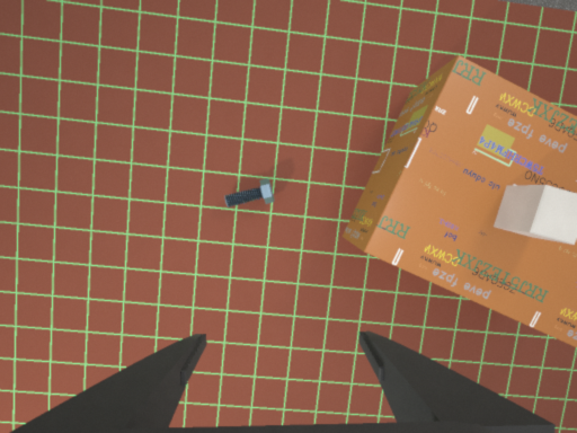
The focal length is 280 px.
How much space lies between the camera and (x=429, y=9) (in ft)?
1.071

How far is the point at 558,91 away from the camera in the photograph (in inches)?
13.42

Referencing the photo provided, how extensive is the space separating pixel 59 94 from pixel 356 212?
1.216ft

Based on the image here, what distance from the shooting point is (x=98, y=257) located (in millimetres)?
337

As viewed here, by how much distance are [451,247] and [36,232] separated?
1.508 feet

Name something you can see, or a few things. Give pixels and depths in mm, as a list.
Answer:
- box [462,192]: 256 mm
- bolt [251,194]: 320 mm
- block [539,212]: 220 mm

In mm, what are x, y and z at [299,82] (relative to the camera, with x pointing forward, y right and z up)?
(328, 13, 158)

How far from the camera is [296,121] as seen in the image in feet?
1.089

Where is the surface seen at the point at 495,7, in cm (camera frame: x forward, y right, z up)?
(32.9, 24.5, 24.8)

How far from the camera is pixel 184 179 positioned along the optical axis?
1.092 feet

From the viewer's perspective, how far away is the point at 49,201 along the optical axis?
32.9 cm

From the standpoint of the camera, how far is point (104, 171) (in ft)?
1.078

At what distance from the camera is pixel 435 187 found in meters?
0.255

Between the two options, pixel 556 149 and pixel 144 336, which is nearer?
pixel 556 149

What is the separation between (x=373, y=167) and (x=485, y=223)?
0.432 feet

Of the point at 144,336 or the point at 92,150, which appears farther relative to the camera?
the point at 144,336

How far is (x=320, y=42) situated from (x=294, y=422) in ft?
1.568
